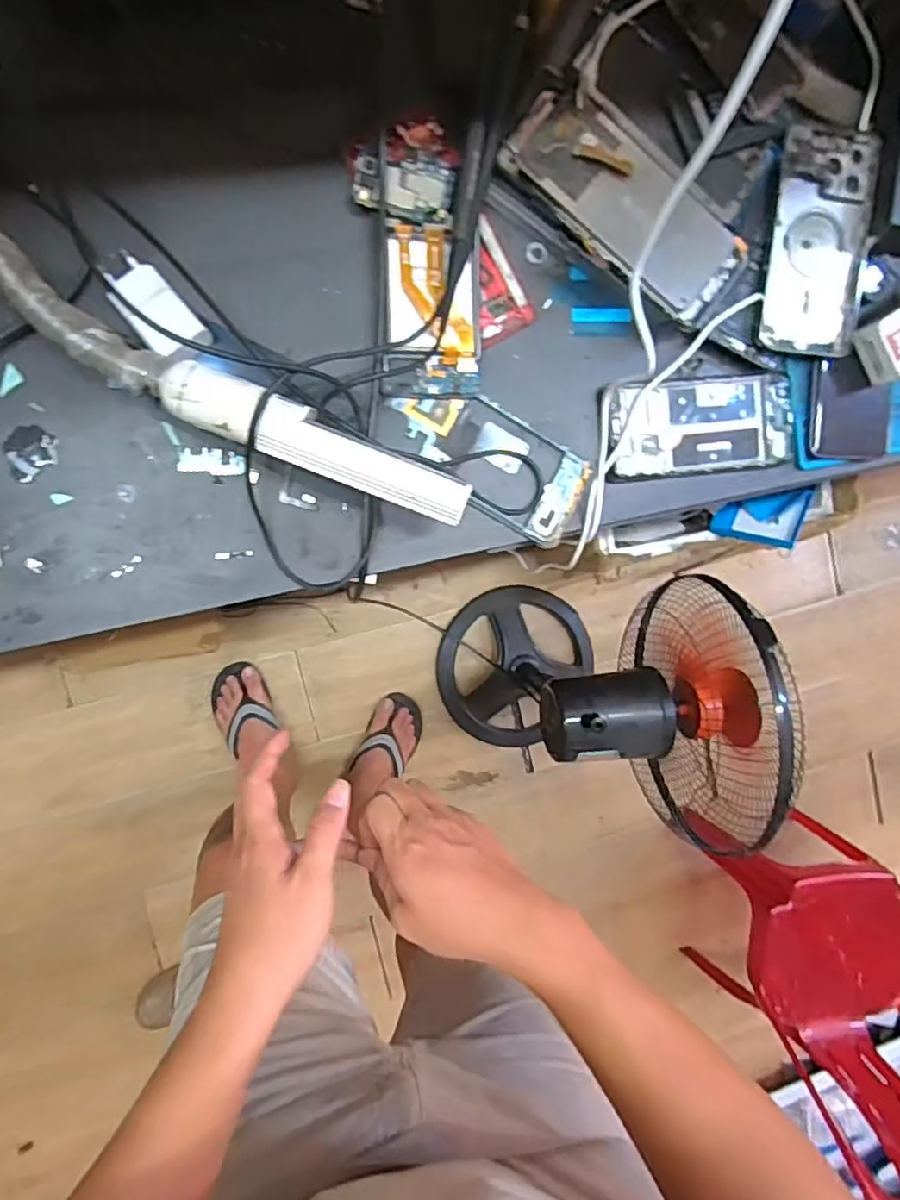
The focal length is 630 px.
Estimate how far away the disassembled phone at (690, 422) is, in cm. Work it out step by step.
Edges: (609, 435), (790, 416)
Actual size parallel to the image plane ~ 14.2 cm
Size in pixels = sqrt((790 - 609)**2 + (435 - 416)**2) = 182 px
Depth = focal length * actual size / size in pixels = 630 * 14.2 / 182 = 49.2 cm
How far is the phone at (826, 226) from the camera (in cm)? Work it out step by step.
Edges: (833, 129), (804, 356)
Actual size parallel to the image plane ~ 17.5 cm
Size in pixels = sqrt((833 - 804)**2 + (356 - 129)**2) = 229 px
Depth = focal length * actual size / size in pixels = 630 * 17.5 / 229 = 48.1 cm
